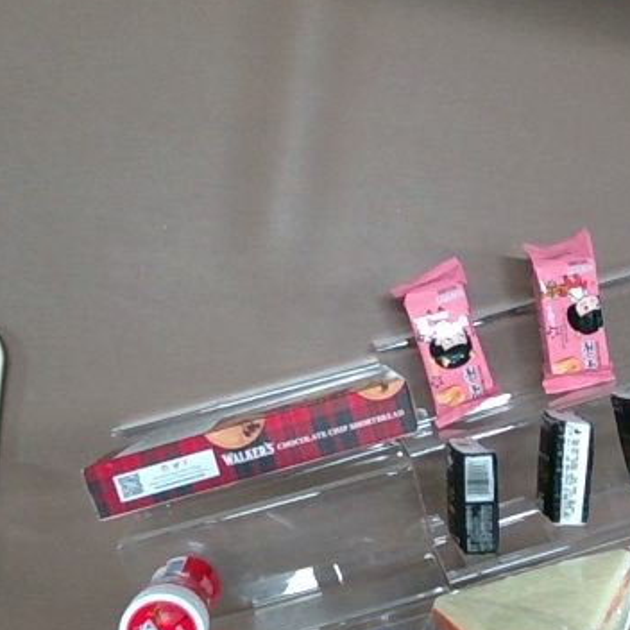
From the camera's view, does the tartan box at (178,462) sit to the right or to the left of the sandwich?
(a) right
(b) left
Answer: (b)
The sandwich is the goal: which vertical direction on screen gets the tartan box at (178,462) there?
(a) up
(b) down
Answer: (b)
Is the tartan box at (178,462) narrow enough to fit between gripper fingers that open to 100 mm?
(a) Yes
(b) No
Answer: (a)
